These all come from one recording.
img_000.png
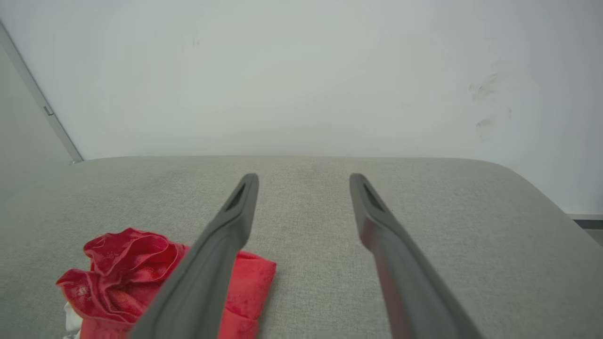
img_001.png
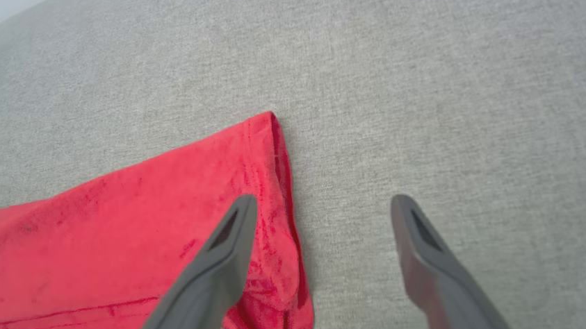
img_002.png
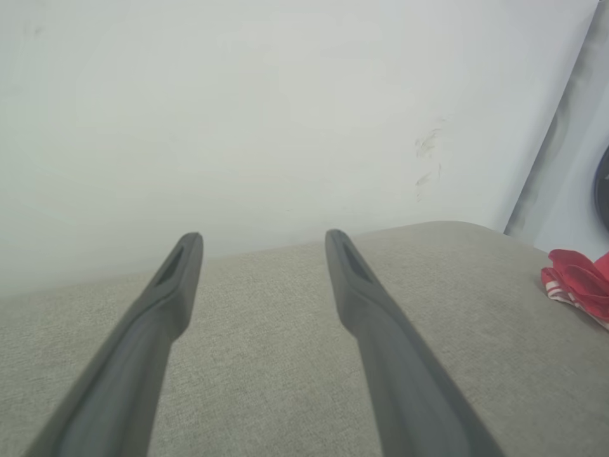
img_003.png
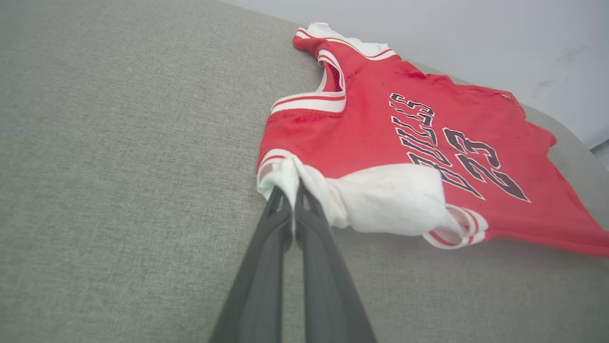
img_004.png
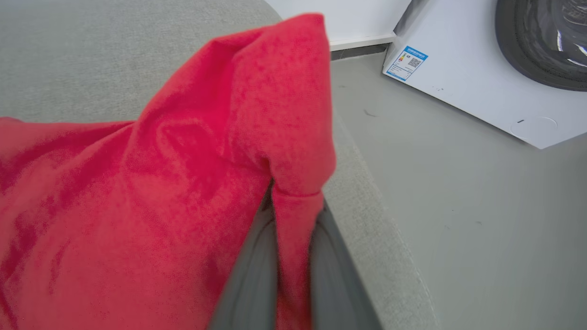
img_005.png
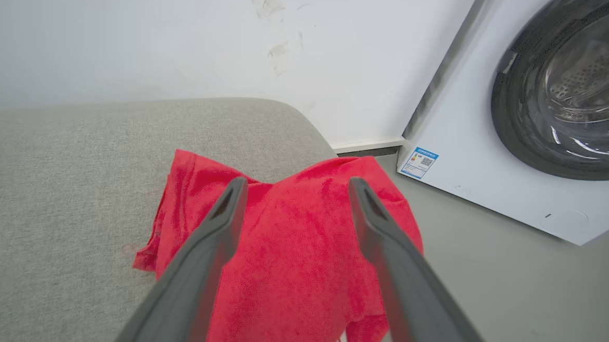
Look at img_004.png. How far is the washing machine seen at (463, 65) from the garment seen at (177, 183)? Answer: ~729 mm
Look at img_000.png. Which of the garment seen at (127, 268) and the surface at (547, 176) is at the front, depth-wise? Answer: the garment seen at (127, 268)
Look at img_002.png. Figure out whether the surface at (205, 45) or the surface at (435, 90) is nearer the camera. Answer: the surface at (205, 45)
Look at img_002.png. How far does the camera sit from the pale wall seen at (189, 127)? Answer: ~452 mm
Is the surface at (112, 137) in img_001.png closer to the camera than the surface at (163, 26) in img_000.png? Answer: yes
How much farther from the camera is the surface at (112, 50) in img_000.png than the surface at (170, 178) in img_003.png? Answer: 484 mm
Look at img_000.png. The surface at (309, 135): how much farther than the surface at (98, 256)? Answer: ~479 mm
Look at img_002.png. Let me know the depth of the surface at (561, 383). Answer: ~268 mm
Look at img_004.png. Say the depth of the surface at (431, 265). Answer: ~498 mm
